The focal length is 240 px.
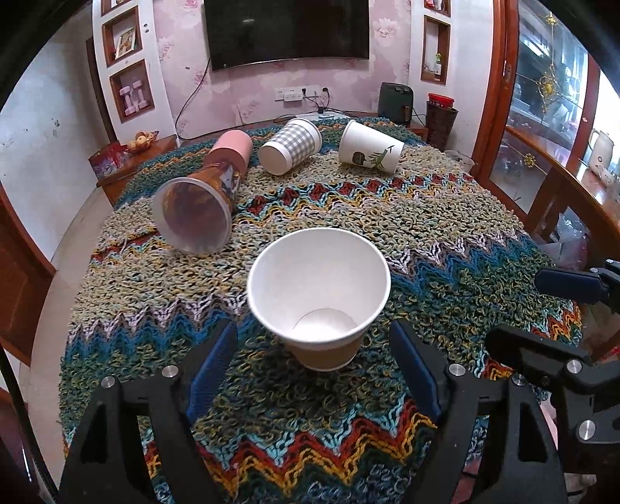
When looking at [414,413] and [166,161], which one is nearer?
[414,413]

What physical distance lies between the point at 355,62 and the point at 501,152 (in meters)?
1.339

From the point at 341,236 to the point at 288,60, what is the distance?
171.7 cm

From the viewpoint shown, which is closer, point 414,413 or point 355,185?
point 414,413

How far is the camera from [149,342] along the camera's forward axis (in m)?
0.179

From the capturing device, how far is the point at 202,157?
1.404 feet

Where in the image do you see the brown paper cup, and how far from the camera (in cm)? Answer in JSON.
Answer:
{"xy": [319, 295], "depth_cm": 17.9}

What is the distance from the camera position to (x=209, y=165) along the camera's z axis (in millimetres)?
253

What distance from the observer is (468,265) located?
22.1cm

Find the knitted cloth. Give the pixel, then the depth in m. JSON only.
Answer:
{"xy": [426, 217], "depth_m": 0.272}

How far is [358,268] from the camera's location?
0.145m

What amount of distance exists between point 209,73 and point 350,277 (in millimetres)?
1731

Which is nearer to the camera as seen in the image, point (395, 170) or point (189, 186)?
point (189, 186)

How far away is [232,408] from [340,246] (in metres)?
0.140

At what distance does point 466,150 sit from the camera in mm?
1570

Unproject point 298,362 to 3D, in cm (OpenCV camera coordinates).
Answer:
(-0.9, 7.7, 16.5)

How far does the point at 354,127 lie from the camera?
1.004 feet

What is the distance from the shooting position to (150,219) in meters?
0.303

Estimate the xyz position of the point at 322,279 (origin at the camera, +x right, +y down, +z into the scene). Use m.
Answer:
(0.008, 0.014, 0.167)
